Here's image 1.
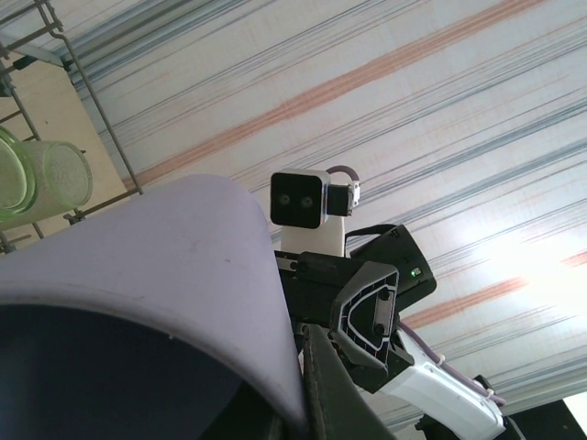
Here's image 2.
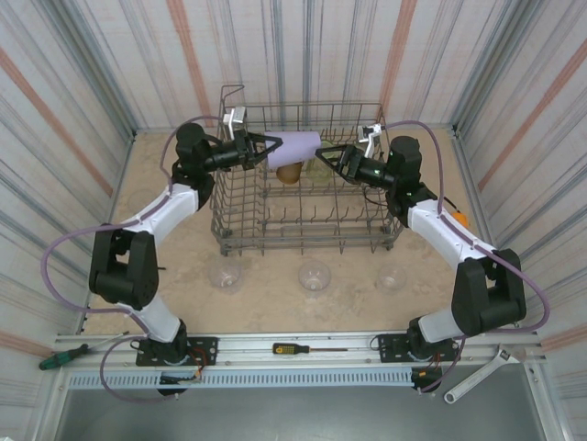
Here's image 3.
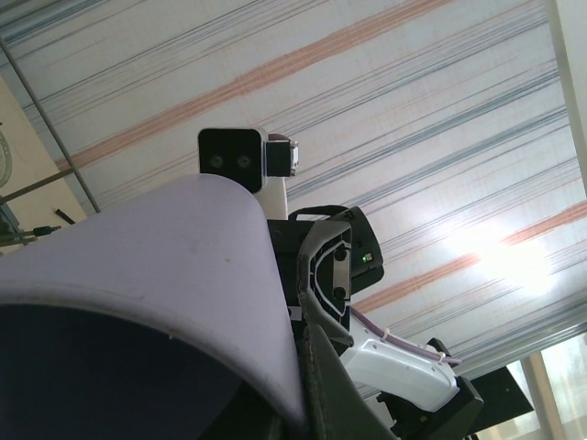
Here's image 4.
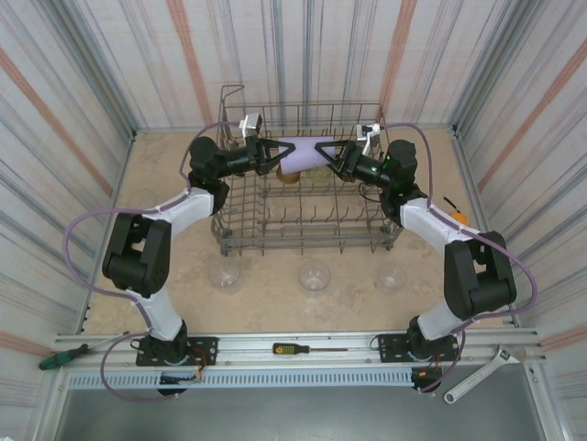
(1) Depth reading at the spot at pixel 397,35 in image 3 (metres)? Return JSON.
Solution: {"value_m": 0.664}
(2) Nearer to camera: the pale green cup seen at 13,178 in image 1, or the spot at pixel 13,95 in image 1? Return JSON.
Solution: {"value": "pale green cup seen at 13,178 in image 1"}
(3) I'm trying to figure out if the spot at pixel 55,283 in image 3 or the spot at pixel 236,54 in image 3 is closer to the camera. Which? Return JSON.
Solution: {"value": "spot at pixel 55,283 in image 3"}
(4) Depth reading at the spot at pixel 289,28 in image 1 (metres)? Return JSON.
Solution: {"value_m": 0.678}
